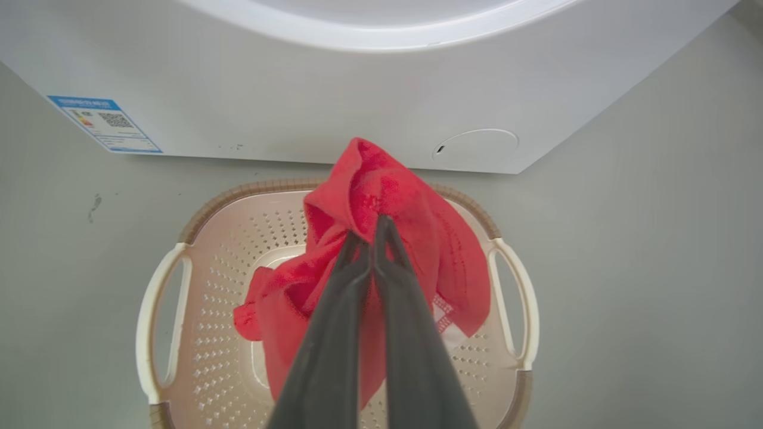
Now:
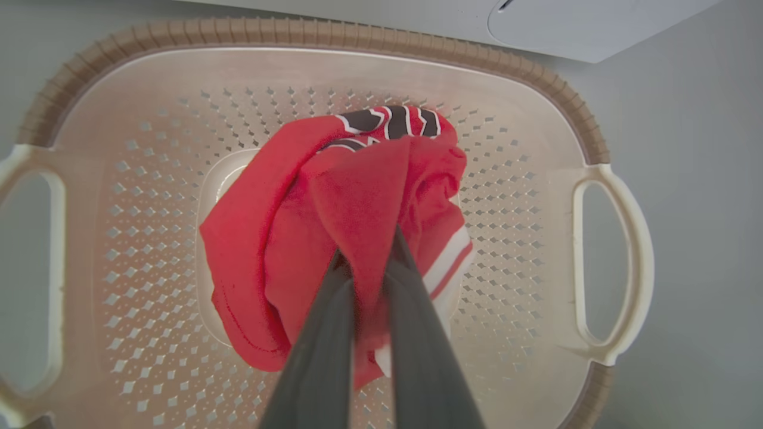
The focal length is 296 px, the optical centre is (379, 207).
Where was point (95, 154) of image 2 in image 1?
[207, 249]
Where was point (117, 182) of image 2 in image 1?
[212, 266]
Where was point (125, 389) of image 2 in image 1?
[199, 407]
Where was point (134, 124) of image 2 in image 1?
[226, 233]
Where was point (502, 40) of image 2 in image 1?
[444, 170]
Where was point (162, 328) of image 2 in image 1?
[218, 375]
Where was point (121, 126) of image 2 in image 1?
[221, 234]
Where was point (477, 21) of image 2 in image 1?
[424, 161]
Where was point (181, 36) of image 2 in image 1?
[263, 188]
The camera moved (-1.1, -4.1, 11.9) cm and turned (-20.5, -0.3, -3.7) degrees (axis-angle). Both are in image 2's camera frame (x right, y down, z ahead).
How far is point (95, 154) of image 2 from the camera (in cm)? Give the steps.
In image 1: (207, 249)
Lens distortion: too large to triangulate
Depth ≈ 14.5 cm
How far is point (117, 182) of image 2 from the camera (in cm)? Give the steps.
In image 1: (212, 266)
Lens distortion: small
With the camera's turn undone = (212, 266) rotated by (20.5, 0.3, 3.7) degrees = (214, 148)
Parallax in x = 214 - 117 = 97 px
Pixels from centre = 214 - 379 = -165 px
Depth = (focal length · move right - pixels from centre · move ahead) / parallax = (296 · (-1.1) - (-165) · 11.9) / 97 = (-325.6 - (-1963.5)) / 97 = 1637.9 / 97 = 16.9 cm
